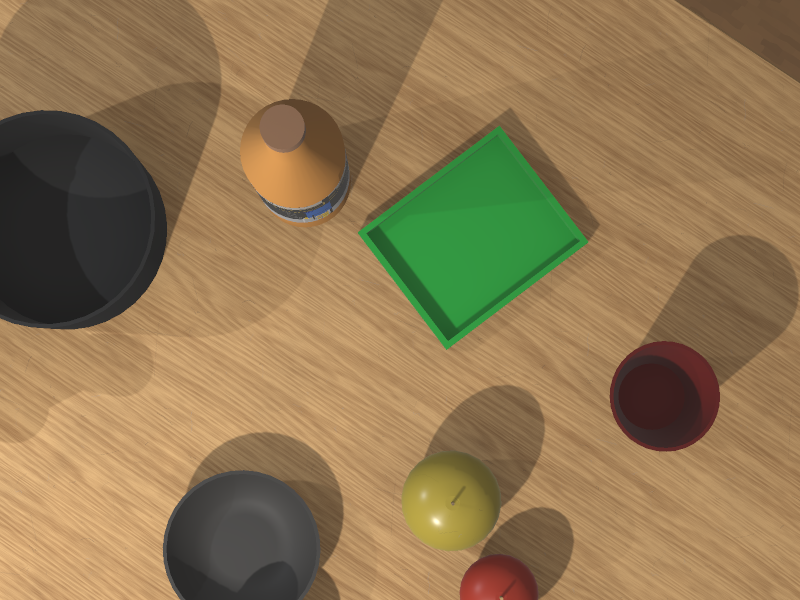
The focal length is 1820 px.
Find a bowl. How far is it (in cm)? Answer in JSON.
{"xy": [241, 540], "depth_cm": 148.9}
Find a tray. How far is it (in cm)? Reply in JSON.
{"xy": [473, 237], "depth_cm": 150.4}
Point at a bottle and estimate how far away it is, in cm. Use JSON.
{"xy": [296, 162], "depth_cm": 127.3}
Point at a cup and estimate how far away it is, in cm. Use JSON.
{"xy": [664, 396], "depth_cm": 149.6}
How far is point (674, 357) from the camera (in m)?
1.459
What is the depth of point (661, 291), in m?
1.505
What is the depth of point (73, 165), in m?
1.506
